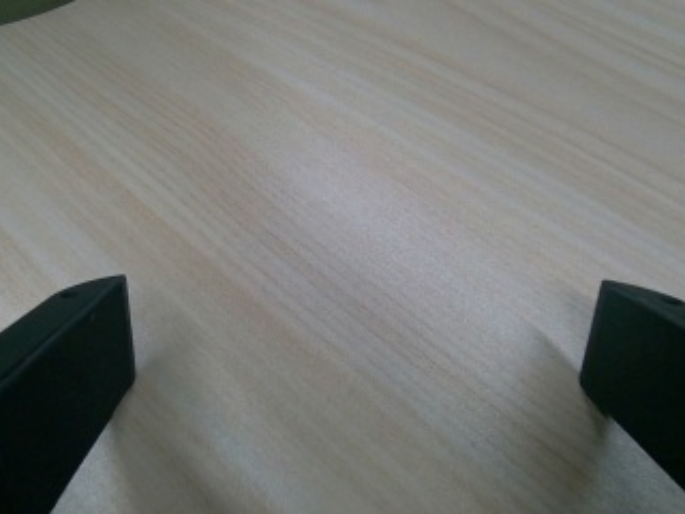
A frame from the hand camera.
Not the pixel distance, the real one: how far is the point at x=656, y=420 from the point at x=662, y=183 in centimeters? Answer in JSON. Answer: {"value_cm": 7.9}
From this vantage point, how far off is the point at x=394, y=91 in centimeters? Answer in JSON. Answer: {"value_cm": 13.6}
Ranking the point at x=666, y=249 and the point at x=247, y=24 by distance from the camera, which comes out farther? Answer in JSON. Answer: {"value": "point at x=247, y=24"}
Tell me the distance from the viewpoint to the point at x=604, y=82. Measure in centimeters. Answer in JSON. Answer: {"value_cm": 14.3}
